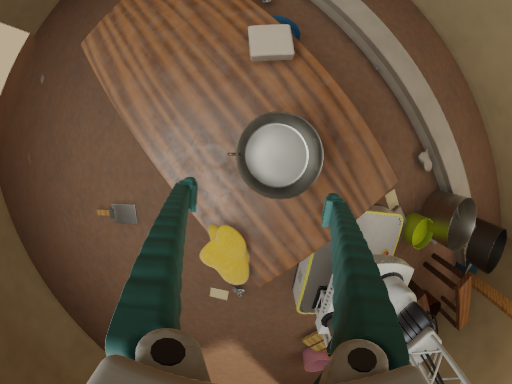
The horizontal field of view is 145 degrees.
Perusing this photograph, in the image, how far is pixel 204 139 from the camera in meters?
0.53

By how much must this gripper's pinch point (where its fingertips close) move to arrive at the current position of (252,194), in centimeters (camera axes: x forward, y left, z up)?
(25.4, 1.7, 0.5)

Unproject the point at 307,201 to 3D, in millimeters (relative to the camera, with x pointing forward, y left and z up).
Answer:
(556, -145, -27)

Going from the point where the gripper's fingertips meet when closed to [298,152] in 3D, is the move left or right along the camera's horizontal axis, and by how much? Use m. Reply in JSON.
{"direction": "right", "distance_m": 0.107}

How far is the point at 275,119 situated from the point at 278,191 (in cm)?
17.4

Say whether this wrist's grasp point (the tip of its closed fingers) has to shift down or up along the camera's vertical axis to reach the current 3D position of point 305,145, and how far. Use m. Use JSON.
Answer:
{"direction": "up", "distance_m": 0.137}

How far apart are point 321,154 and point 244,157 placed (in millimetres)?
212

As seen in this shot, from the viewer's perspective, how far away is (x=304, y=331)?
1.36 metres

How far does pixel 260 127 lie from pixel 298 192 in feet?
0.69

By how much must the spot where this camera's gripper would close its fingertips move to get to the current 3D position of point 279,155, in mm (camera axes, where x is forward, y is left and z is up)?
(228, -55, 109)

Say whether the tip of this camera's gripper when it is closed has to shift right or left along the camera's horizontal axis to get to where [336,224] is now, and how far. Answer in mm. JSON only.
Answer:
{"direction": "right", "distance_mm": 73}

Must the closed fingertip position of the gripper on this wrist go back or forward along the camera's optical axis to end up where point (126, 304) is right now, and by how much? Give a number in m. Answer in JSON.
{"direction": "back", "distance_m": 0.250}

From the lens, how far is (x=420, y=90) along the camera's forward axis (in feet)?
2.91

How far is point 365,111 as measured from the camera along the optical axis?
1.05 meters

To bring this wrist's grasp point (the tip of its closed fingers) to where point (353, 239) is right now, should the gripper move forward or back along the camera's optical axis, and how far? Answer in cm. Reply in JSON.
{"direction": "back", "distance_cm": 16.6}

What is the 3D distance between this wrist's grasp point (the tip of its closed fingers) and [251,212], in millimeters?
268

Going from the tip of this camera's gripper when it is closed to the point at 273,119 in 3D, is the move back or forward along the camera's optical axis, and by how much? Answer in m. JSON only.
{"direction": "forward", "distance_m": 0.156}

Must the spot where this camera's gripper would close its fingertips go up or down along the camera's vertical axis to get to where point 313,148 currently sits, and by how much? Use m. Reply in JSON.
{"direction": "up", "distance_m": 0.116}

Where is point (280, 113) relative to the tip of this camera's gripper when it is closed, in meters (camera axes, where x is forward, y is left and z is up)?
(0.092, -0.043, 0.174)

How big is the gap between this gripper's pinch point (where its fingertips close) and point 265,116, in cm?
19.4
